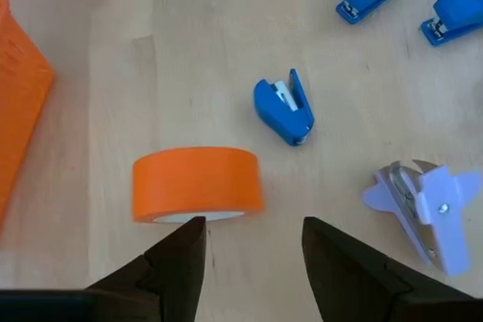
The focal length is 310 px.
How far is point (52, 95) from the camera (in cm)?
20.9
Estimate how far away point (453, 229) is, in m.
0.130
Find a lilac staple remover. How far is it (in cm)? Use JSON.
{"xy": [425, 196], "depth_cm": 12.4}
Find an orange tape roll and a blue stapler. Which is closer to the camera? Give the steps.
Orange tape roll: pixel (193, 182), depth: about 12.1 cm
Blue stapler: pixel (280, 100), depth: about 16.6 cm
Compare the depths: 12.1 < 16.6
Answer: orange tape roll
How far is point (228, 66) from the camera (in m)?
0.193
